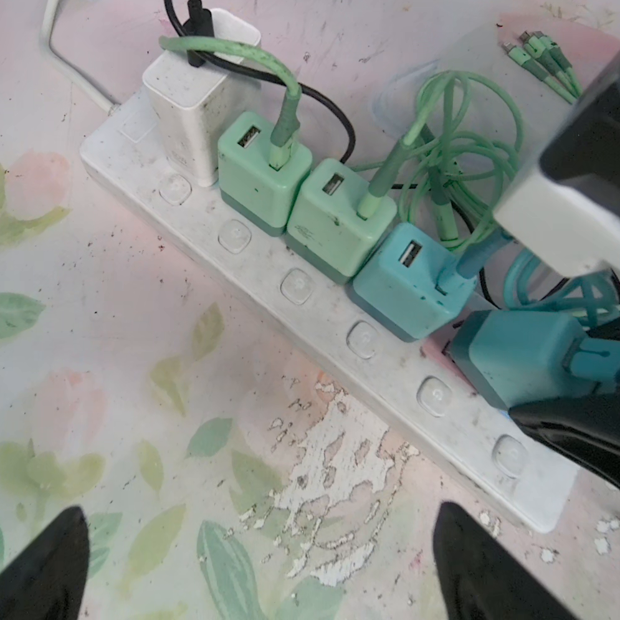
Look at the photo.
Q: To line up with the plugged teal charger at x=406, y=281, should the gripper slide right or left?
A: right
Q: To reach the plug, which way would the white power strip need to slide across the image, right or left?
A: right
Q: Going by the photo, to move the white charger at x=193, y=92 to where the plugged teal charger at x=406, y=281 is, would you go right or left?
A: right
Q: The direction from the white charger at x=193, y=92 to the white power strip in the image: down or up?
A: down
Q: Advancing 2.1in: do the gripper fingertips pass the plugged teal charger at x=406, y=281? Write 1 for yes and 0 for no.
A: 0
